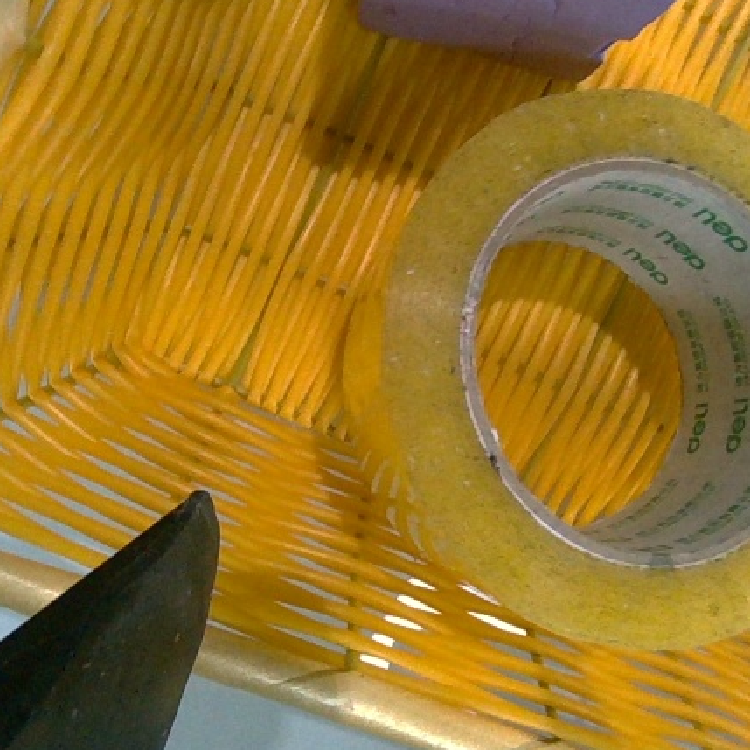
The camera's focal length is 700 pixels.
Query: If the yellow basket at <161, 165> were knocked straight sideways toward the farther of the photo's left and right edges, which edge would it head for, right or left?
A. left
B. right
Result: B
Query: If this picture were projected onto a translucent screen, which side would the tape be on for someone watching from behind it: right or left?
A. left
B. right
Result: A
